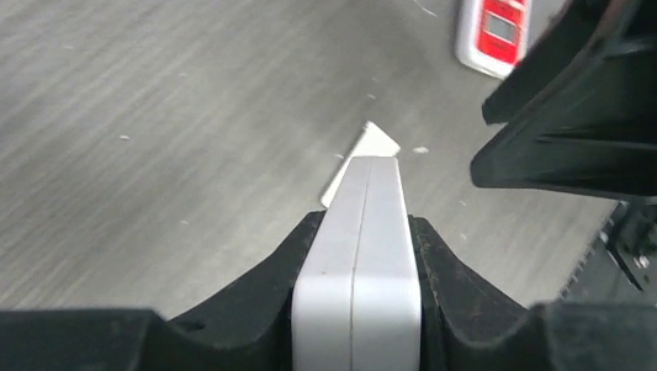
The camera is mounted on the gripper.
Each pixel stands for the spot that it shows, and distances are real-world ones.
how far pixel (387, 91) from pixel (382, 37)
No need to be exact. Tell me briefly. -> The 3D distance between pixel (387, 91) and pixel (382, 37) comes to 36 millimeters.
Distance of pixel (508, 226) from the lens? No need to be exact. Tell me briefly. -> The camera sees pixel (508, 226) at a depth of 393 millimeters.
Who is nearer to the camera, pixel (387, 91) or pixel (26, 64)? Answer in a sentence. -> Weighing pixel (387, 91) against pixel (26, 64) for camera distance, the nearer is pixel (26, 64).
If I drew a straight line from pixel (57, 123) to pixel (21, 148), how long would it be? No need to be exact. Tell me briefly. -> As the crow flies, pixel (57, 123) to pixel (21, 148) is 19 millimeters.
please estimate depth for pixel (21, 148)
No need to be exact. Tell me briefly. -> The camera is separated from pixel (21, 148) by 256 millimeters.
Along the viewing direction, how far away is pixel (57, 123)? No need to be exact. Tell me briefly. -> The camera is separated from pixel (57, 123) by 262 millimeters.
